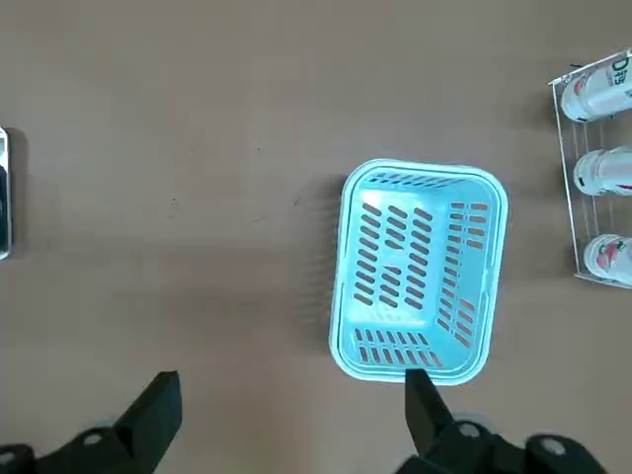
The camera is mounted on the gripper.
Input: Which one is more distant from the lens: the spot at column 486, row 212 or the basket @ column 421, row 273?
Output: basket @ column 421, row 273
Input: how far away is the spot at column 296, row 337 from the camera in this shot
Use centimetres. Just the number.
Output: 62.4
Input: The spot at column 216, row 36 is how far from the camera (centimetres)? Just the number.
Output: 58.1
Input: Less than 150 centimeters between the lens and the spot at column 35, row 409? True or false?
Output: True.
